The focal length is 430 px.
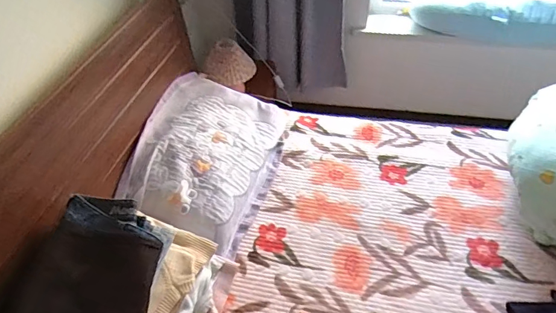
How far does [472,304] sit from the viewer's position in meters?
1.112

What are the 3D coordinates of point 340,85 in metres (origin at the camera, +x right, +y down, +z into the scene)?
(0.298, -0.338, 2.077)

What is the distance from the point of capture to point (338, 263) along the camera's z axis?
120.5 cm

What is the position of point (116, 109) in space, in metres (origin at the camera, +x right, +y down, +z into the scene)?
(-0.460, -0.133, 1.239)

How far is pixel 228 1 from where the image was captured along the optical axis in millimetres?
1981

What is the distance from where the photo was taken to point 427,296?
1.138 metres

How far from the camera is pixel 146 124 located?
1.364 m

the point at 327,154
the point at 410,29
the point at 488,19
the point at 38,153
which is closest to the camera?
the point at 38,153

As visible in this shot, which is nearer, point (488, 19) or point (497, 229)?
point (497, 229)

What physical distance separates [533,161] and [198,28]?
1.456 metres

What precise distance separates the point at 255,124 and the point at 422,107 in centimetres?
93.9

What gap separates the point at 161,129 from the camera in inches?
56.89

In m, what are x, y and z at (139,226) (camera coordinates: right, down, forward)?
(-0.322, 0.162, 1.013)

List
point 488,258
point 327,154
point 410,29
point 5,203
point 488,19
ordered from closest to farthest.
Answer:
point 5,203
point 488,258
point 327,154
point 488,19
point 410,29

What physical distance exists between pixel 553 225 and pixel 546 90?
53.0 centimetres

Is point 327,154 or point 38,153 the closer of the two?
point 38,153

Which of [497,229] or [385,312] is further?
[497,229]

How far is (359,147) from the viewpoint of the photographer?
1543mm

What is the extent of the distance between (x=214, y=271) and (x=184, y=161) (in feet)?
1.154

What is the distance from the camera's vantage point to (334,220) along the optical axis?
1315 mm

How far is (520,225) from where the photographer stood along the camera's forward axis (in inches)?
50.53

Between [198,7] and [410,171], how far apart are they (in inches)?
46.24

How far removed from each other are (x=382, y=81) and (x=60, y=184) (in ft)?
4.931
